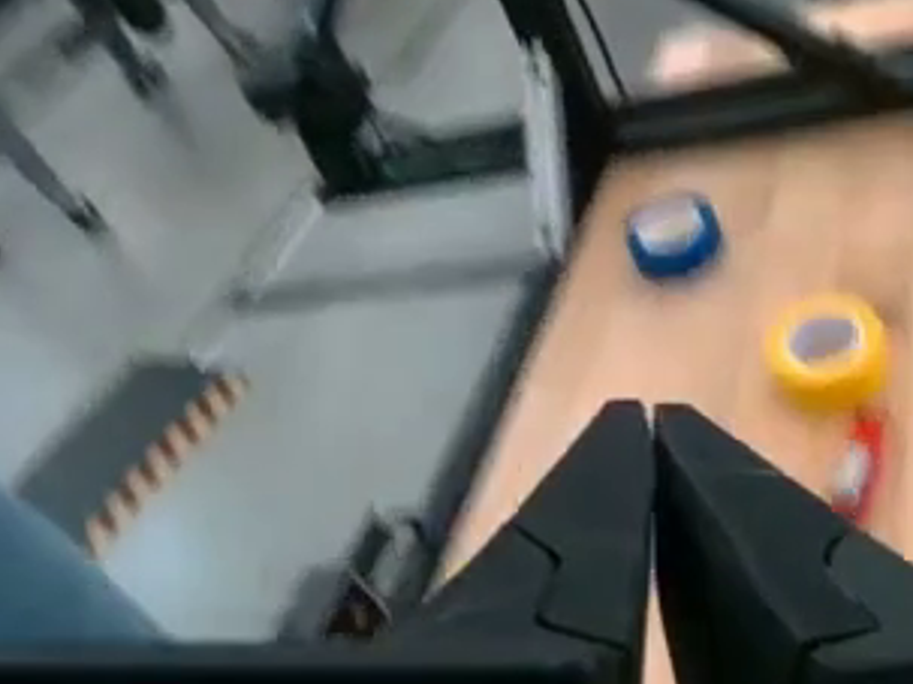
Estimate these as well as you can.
After turning the image a quarter turn clockwise, would the yellow roll seen at (x=827, y=348) sit above or below the blue roll seen at (x=667, y=236)?
below

To touch the blue roll seen at (x=667, y=236) and then the yellow roll seen at (x=827, y=348), should the gripper travel to the left or right?
right

